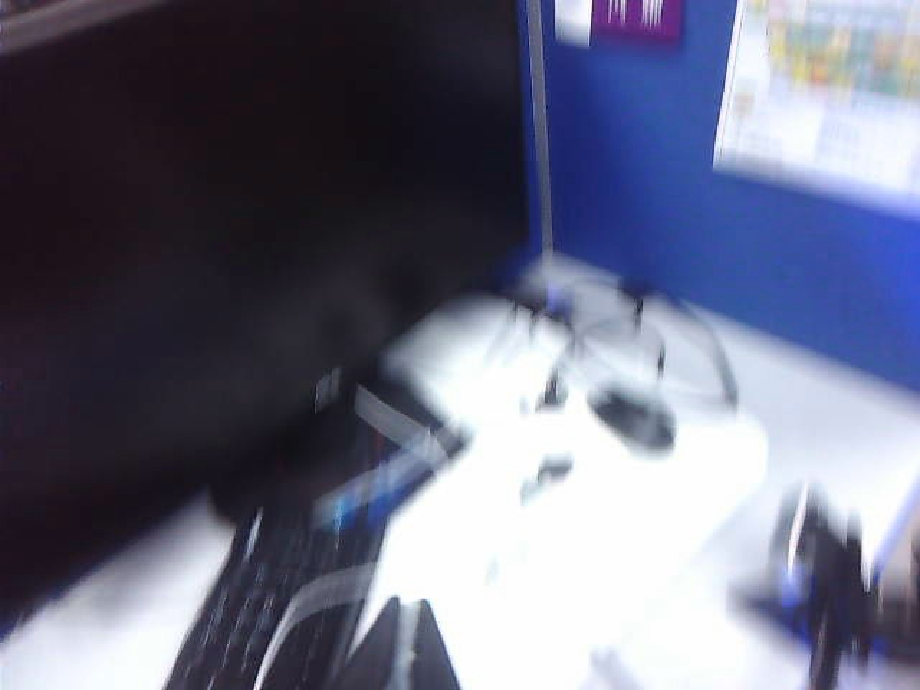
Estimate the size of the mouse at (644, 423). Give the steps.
Actual span ≈ 8.6 cm
Edges: (594, 411), (674, 431)
Span in pixels = √((674 − 594)² + (431 − 411)²) = 82 px
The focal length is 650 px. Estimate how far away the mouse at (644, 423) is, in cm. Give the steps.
Depth = focal length × actual span / span in pixels = 650 × 8.6 / 82 = 68.2 cm
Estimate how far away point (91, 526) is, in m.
0.52
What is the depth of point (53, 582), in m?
0.51
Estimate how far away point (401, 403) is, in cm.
80.0
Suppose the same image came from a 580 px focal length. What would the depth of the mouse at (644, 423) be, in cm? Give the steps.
Depth = focal length × actual span / span in pixels = 580 × 8.6 / 82 = 60.8 cm
